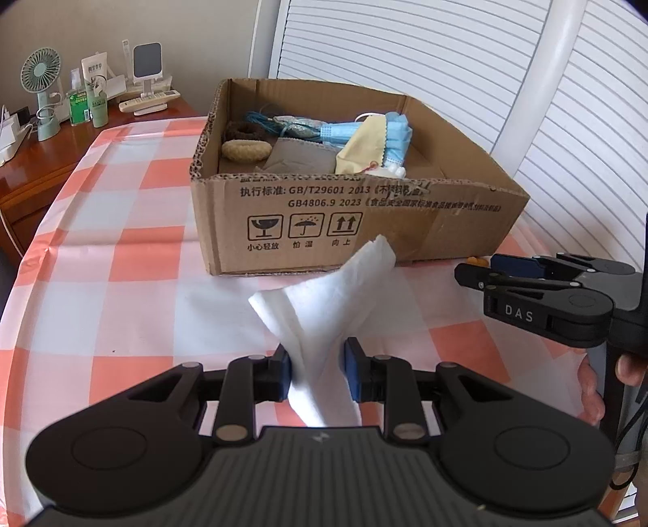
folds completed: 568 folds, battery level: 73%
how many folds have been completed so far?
568 folds have been completed.
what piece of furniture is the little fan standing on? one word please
desk
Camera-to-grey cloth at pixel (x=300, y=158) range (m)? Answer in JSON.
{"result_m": 0.240}
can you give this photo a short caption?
robot gripper holding a white cloth
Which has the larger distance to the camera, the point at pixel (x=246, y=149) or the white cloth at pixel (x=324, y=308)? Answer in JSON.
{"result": "point at pixel (x=246, y=149)"}
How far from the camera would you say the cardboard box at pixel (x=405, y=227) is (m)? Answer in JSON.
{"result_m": 0.193}
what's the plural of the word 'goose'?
it's 'geese'
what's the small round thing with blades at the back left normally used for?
it's a fan, used for blowing air to cool people down.
